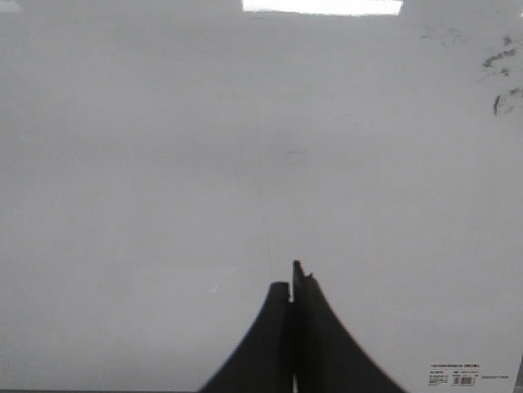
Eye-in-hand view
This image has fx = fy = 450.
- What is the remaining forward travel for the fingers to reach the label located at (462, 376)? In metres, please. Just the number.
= 0.241
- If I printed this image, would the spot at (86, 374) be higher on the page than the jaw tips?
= no
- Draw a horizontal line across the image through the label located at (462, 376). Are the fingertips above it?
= yes
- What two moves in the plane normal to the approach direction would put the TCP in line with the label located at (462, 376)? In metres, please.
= 0.160 to the right; 0.240 down
